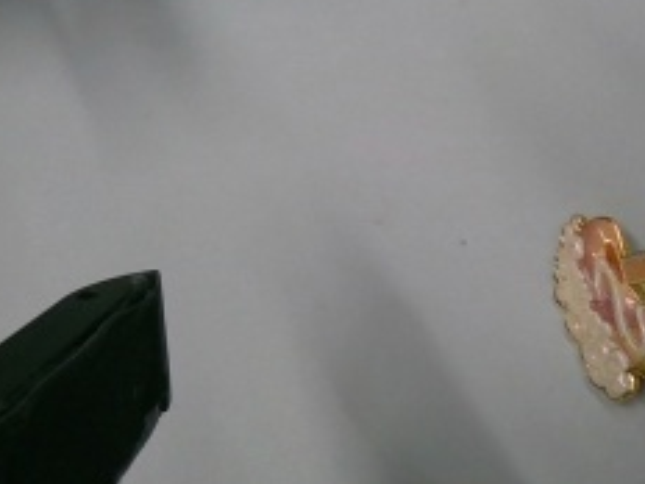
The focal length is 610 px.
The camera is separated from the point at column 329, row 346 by 14.2 centimetres.
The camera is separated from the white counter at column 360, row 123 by 16.5 centimetres.
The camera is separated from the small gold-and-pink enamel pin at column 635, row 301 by 11.1 centimetres.
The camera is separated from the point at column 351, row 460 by 13.0 centimetres.
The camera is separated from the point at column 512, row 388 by 12.1 centimetres.
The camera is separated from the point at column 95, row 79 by 21.9 centimetres.
